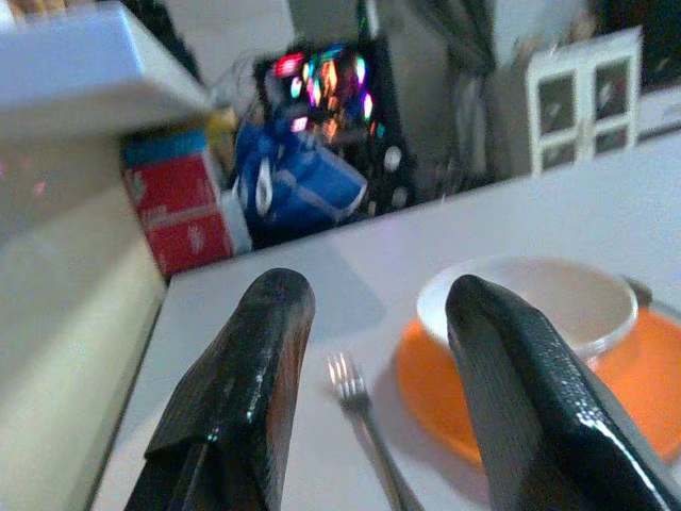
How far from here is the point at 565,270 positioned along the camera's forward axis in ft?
1.202

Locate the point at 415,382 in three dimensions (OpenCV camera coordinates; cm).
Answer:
(5.6, 10.2, 34.8)

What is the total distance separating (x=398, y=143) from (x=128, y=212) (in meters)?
0.698

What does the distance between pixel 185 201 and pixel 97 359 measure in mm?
407

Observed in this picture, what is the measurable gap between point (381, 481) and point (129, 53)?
29.9 cm

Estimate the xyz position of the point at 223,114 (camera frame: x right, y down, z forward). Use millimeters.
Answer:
(-269, -312, 953)

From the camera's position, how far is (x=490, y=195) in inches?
33.71

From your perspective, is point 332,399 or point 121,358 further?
point 121,358

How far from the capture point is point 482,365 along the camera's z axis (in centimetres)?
8.3

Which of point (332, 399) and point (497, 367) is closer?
point (497, 367)

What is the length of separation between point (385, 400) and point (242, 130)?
74.5 cm

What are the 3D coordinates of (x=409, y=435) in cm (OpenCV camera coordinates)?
(4.6, 13.1, 31.4)

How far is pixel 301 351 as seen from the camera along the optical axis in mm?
99

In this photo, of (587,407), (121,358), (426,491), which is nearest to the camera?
(587,407)

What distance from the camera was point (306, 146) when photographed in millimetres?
982

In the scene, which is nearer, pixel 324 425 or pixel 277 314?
pixel 277 314

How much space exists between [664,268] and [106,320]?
64.3 centimetres

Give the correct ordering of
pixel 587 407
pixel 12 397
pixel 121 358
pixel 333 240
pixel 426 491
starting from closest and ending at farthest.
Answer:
pixel 587 407 → pixel 426 491 → pixel 12 397 → pixel 121 358 → pixel 333 240

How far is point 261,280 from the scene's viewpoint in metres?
0.092

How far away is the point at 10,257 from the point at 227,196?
1.620 feet

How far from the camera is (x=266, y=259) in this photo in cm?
79.6

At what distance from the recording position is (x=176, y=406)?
64mm

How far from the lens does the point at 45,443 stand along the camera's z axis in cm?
35.8
